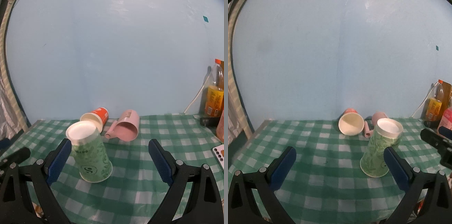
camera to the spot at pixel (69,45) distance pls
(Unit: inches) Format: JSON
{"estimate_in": 13.5}
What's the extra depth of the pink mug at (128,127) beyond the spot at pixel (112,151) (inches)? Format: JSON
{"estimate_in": 3.1}
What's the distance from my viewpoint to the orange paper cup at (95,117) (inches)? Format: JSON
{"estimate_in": 14.1}
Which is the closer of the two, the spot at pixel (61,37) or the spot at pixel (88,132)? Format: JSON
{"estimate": "spot at pixel (88,132)"}
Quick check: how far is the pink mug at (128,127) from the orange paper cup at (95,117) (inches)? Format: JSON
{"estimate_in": 4.8}
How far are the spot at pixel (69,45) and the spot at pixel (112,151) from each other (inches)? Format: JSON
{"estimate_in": 16.5}
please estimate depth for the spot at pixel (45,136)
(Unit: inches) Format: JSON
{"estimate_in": 15.1}
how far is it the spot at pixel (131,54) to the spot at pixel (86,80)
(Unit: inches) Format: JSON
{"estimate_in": 7.8}
